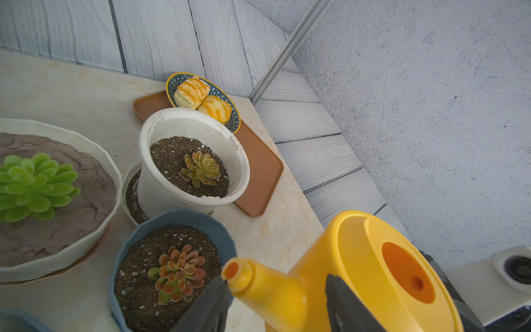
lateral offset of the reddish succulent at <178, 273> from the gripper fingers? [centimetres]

left: 11.2

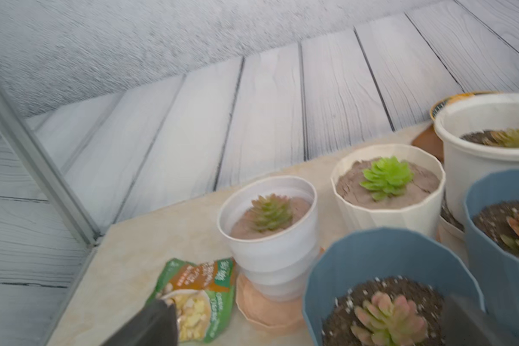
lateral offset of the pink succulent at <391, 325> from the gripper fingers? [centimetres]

right: 7.5

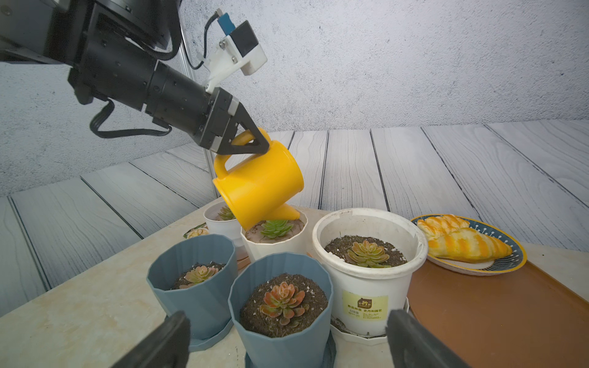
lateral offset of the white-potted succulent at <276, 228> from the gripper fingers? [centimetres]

left: 3.0

